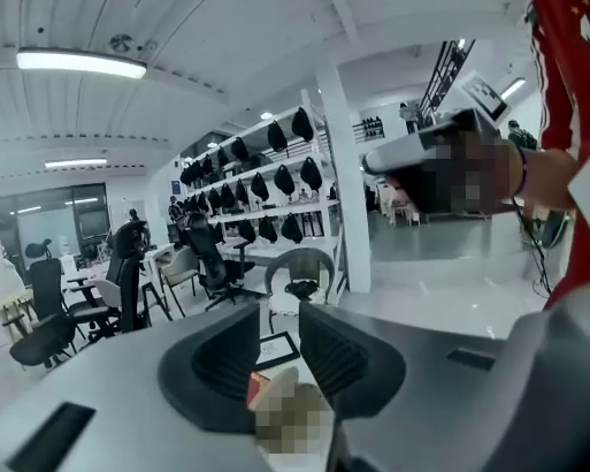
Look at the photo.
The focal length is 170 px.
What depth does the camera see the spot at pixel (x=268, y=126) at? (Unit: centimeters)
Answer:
approximately 138.6cm
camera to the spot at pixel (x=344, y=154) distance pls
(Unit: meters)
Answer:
approximately 1.624m
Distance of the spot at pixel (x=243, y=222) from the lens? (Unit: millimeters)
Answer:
approximately 1685mm
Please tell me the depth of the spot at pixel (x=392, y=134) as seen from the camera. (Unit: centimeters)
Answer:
approximately 571.3cm
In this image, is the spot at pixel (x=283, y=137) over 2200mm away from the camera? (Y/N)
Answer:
N
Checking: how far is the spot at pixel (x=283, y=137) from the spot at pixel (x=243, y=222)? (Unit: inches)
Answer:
approximately 35.4in
